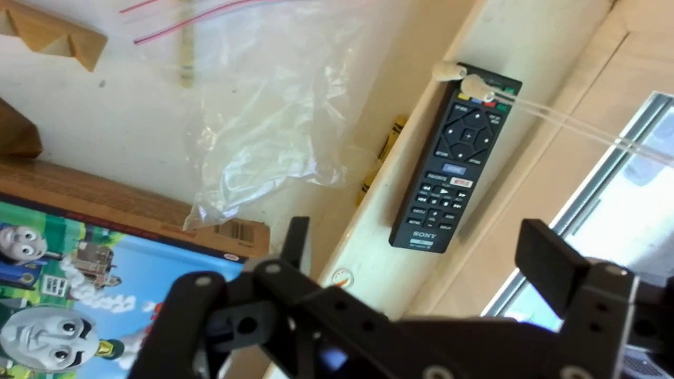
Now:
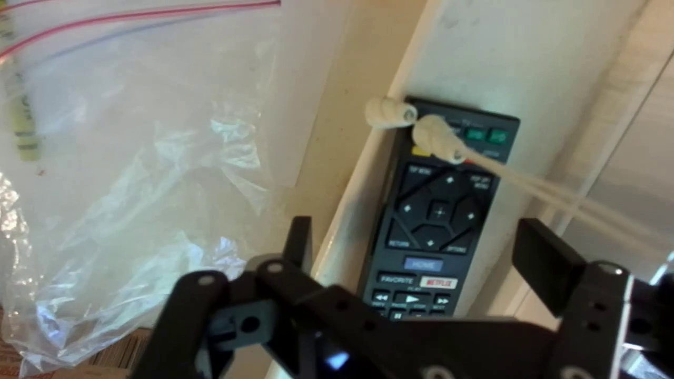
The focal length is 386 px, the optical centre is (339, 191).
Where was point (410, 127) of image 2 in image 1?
[461, 80]
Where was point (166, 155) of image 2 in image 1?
[275, 92]
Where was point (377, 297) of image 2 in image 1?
[423, 187]
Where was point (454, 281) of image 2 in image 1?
[470, 182]
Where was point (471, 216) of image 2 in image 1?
[486, 140]
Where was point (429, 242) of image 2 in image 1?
[460, 155]
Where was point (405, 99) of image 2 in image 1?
[458, 63]
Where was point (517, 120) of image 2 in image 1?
[520, 82]
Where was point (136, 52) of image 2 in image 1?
[267, 17]
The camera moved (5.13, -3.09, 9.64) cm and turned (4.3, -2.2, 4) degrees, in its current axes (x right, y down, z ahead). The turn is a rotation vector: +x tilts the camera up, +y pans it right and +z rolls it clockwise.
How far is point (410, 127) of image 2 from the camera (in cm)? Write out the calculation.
In image 1: (461, 80)
Lens distortion: small
Corrected for the turn = (461, 80) rotated by (-4.3, 2.2, -4) degrees = (468, 101)
Parallax in x = 468 - 410 = 58 px
Pixels from centre = 468 - 339 = 129 px
Depth = (focal length · move right - pixels from centre · move ahead) / parallax = (386 · 5.13 - 129 · 9.64) / 58 = (1980.18 - 1243.56) / 58 = 736.62 / 58 = 12.7 cm
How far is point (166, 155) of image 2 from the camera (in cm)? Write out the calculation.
In image 1: (275, 92)
Lens distortion: small
Corrected for the turn = (275, 92) rotated by (-4.3, 2.2, -4) degrees = (285, 127)
Parallax in x = 285 - 166 = 119 px
Pixels from centre = 285 - 339 = -54 px
Depth = (focal length · move right - pixels from centre · move ahead) / parallax = (386 · 5.13 - (-54) · 9.64) / 119 = (1980.18 - (-520.56)) / 119 = 2500.74 / 119 = 21.0 cm
